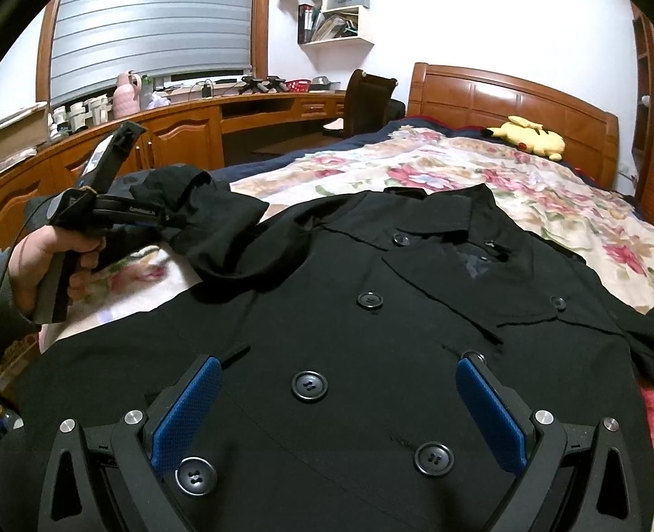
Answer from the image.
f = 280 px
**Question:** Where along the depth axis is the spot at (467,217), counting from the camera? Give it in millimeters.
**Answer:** 287 mm

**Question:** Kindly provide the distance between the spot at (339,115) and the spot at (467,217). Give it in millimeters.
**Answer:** 1932 mm

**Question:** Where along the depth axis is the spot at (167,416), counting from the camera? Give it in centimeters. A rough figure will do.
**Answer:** 6 cm

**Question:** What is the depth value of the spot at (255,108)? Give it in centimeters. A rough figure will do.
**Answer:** 150 cm

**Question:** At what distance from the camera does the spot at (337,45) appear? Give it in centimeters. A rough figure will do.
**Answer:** 175 cm

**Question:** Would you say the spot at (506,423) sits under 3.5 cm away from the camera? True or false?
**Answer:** false

